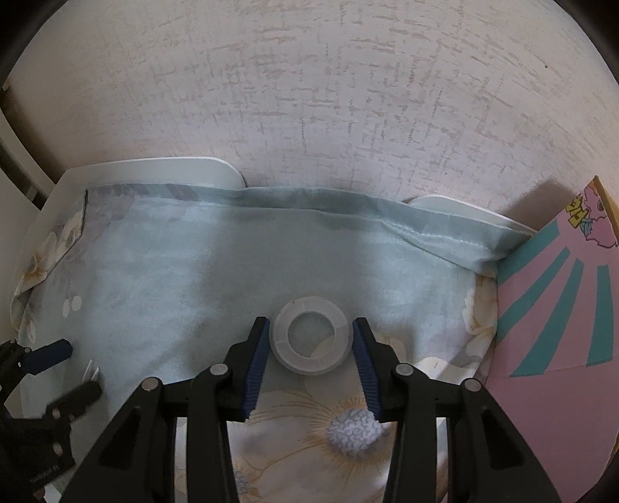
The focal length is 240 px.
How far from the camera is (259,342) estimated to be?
0.101 m

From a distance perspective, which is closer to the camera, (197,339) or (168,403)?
(168,403)

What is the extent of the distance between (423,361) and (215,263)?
0.501 ft

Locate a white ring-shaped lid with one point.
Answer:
(310, 339)

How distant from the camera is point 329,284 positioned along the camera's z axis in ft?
0.494

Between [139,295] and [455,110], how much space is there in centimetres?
23.5

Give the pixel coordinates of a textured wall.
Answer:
[310,96]

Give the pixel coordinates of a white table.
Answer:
(155, 166)

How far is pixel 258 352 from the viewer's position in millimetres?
95

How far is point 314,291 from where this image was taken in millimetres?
148

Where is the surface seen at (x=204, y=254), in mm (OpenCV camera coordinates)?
(-76, -4, 160)

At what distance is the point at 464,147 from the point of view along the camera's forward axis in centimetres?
10.3

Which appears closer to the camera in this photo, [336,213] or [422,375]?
[422,375]

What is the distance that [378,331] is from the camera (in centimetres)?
13.8

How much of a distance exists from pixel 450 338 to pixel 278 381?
4.48 inches

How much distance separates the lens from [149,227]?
16.8cm

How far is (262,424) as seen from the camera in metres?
0.116

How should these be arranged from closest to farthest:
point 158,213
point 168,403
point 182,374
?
point 168,403 → point 182,374 → point 158,213

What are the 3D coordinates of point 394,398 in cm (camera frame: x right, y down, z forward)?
(2.8, 4.7, 6.7)

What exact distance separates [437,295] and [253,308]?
0.121m
